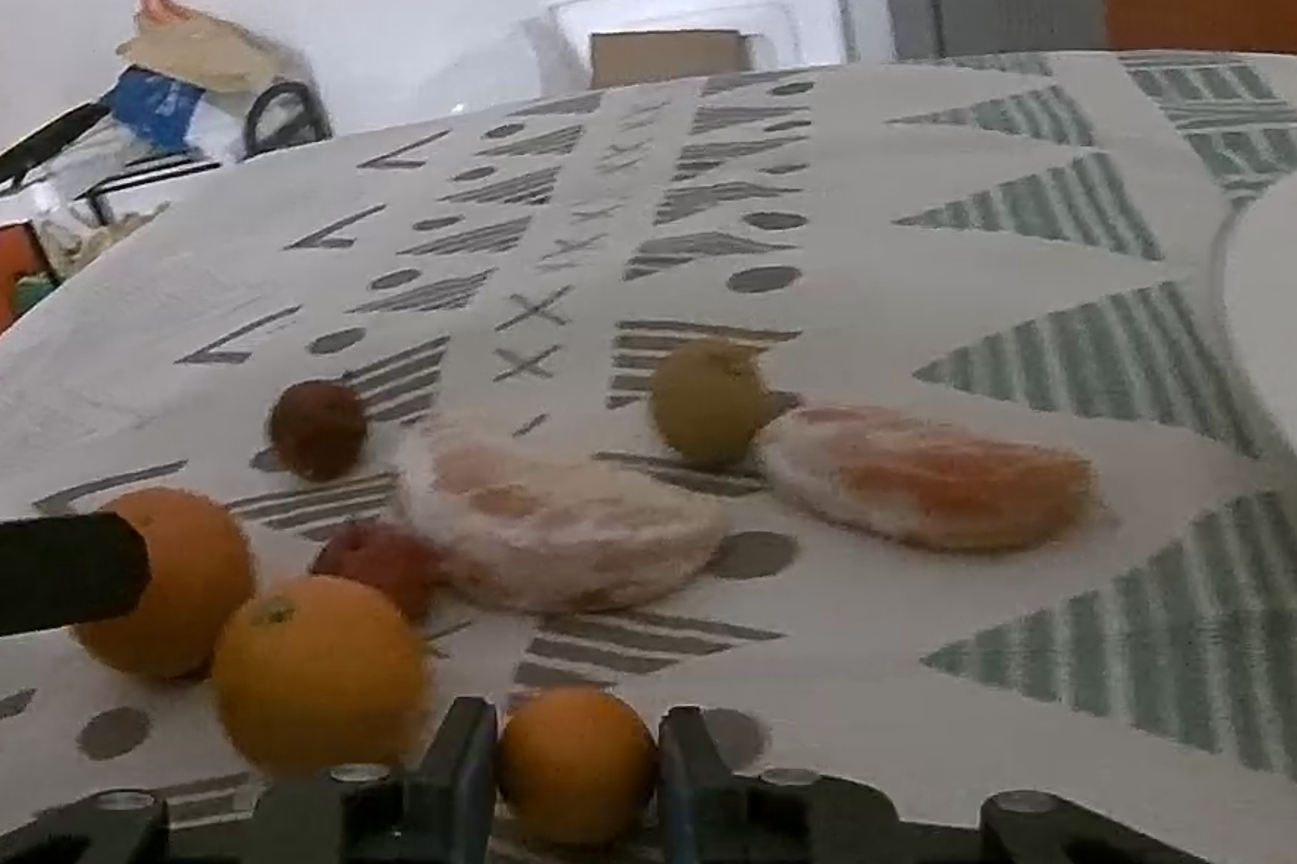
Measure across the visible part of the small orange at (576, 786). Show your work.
Physical size ~ 2.0 cm
Edges: (576, 686), (576, 850)
Size in the image = 850 - 686 = 164 px
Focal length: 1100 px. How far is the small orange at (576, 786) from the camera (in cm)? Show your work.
Depth = focal length * physical size / size in the image = 1100 * 2.0 / 164 = 13.4 cm
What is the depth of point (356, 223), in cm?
40.8
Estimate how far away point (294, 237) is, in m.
0.417
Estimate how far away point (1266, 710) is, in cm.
14.6
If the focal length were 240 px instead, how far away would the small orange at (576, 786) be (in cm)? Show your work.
Depth = focal length * physical size / size in the image = 240 * 2.0 / 164 = 2.9 cm
